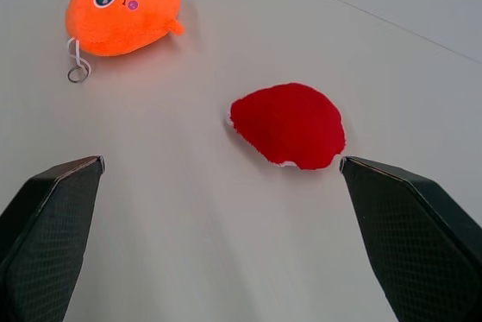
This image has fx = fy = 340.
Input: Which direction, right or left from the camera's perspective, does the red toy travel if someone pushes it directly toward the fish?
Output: left
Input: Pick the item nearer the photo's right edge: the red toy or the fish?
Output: the red toy
